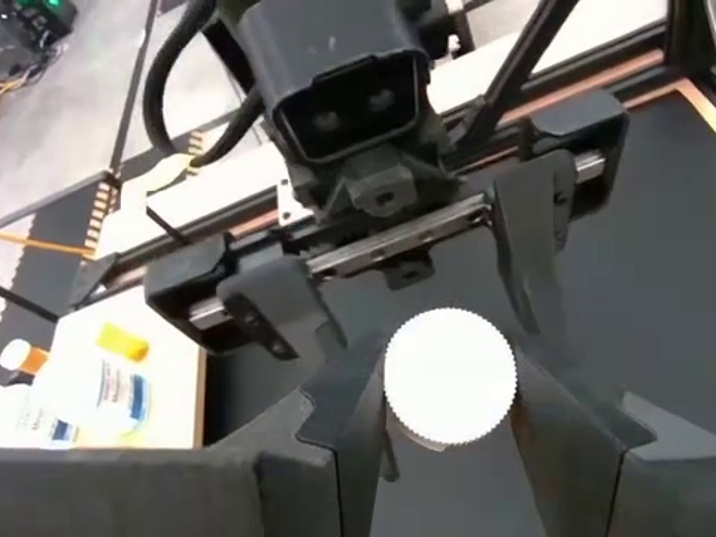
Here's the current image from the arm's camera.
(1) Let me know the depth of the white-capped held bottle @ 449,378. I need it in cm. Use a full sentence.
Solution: Seen from the camera, the white-capped held bottle @ 449,378 lies at a depth of 8.8cm.
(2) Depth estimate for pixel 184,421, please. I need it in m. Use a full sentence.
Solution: The distance between the lens and pixel 184,421 is 0.424m.
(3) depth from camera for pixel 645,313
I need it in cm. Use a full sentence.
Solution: Seen from the camera, pixel 645,313 lies at a depth of 34.9cm.
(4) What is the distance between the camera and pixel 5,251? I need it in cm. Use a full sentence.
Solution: Along the camera's viewing axis, pixel 5,251 is 258.5cm out.
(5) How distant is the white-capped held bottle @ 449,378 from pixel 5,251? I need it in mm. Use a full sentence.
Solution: The vector from pixel 5,251 to the white-capped held bottle @ 449,378 has a length of 3076mm.
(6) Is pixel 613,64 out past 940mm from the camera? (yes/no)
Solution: no
